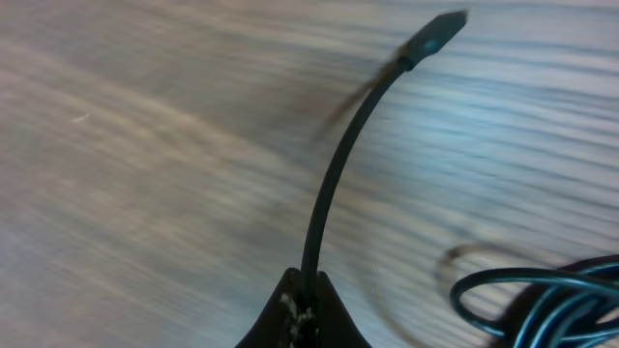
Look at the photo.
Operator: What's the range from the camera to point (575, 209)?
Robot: The range from the camera to point (575, 209) is 5.0 in.
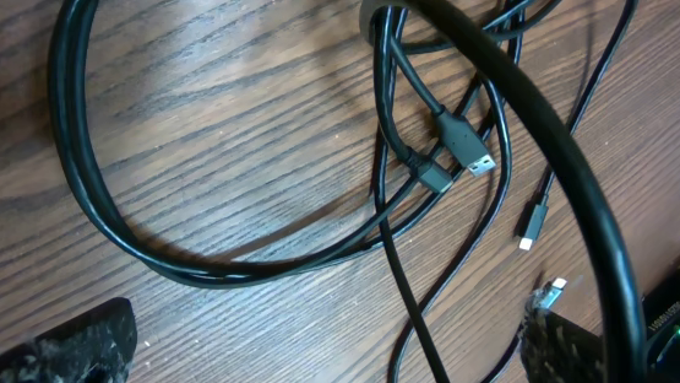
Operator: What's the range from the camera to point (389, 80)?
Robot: The range from the camera to point (389, 80) is 5.8 in.
